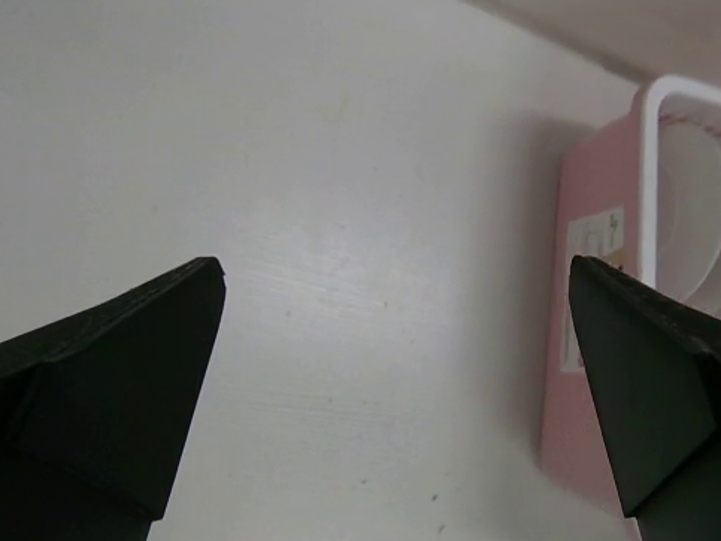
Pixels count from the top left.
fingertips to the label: 443 millimeters
